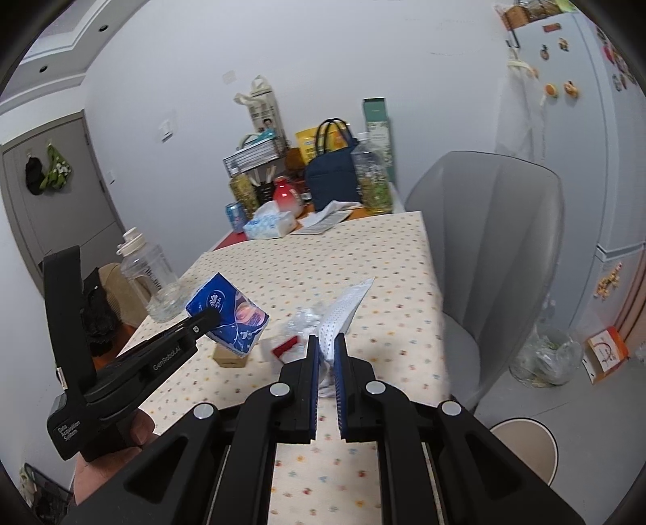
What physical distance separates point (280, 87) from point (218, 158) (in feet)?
1.554

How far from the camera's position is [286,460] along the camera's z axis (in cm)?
20.8

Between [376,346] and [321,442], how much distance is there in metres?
0.143

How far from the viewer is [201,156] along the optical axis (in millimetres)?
1075

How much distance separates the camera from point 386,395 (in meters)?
0.073

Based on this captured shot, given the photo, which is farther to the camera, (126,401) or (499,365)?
(499,365)

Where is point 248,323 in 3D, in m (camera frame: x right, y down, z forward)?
(-0.073, 0.046, 0.236)

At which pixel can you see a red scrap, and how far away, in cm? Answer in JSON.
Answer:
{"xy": [285, 347], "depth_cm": 29.3}

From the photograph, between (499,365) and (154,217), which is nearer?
(499,365)

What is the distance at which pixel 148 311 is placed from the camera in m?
0.497

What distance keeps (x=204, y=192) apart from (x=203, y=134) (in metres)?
0.328

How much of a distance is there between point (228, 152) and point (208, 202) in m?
0.315

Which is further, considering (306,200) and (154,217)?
(154,217)

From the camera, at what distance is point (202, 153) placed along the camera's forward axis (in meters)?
1.064

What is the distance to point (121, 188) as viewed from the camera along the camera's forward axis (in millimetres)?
1260

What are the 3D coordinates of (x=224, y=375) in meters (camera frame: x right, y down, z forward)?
(-0.147, 0.148, 0.331)

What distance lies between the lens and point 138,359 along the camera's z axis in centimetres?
9.9

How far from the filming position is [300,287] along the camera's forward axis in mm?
474

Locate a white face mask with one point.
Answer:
(343,311)

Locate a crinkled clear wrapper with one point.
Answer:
(305, 319)
